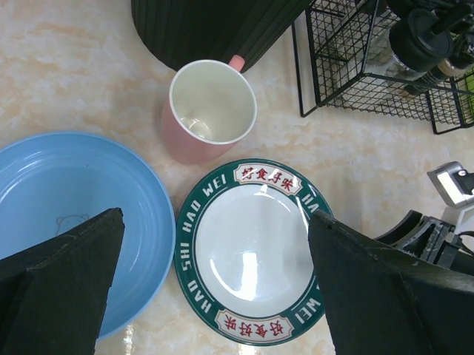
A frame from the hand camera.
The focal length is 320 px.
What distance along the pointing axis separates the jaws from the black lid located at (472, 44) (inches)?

10.3 in

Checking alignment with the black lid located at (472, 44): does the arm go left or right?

right

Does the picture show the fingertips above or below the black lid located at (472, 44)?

below

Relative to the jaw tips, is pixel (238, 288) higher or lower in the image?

lower

